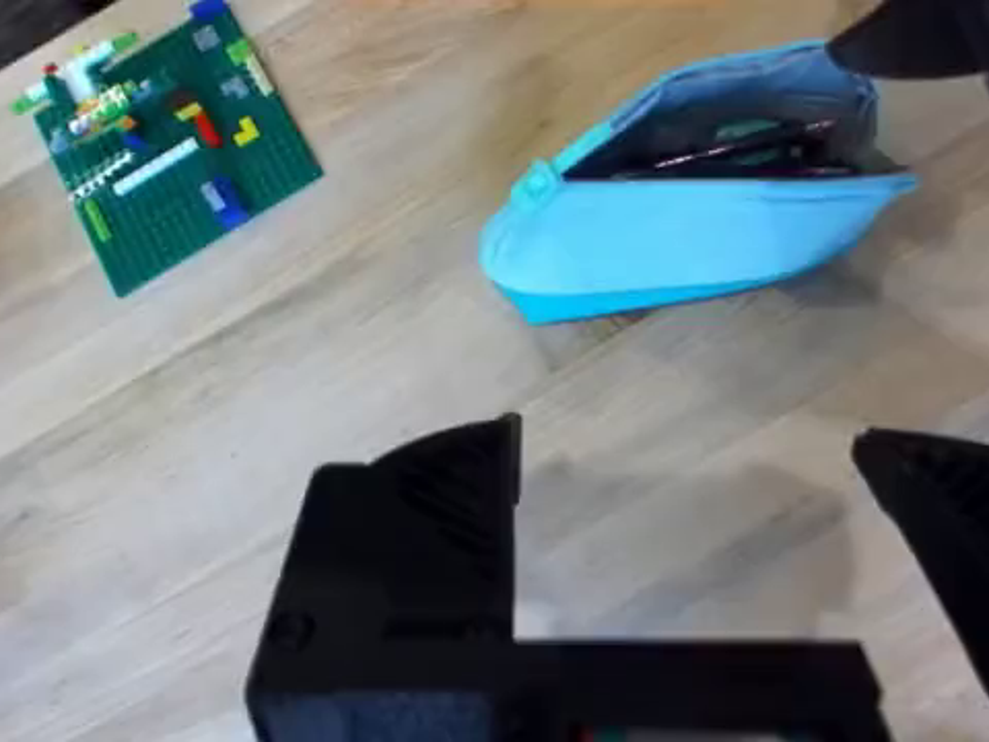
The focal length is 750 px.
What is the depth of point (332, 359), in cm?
47.8
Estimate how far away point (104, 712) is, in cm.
45.3
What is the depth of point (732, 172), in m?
0.43
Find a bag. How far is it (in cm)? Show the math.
Location: (672, 215)
Edge pixels: (481, 257), (874, 126)
Size in the image = sqrt((874 - 481)^2 + (257 - 126)^2) = 414 px
True size: about 22.7 cm
Depth = focal length * true size / size in the image = 750 * 22.7 / 414 = 41.1 cm
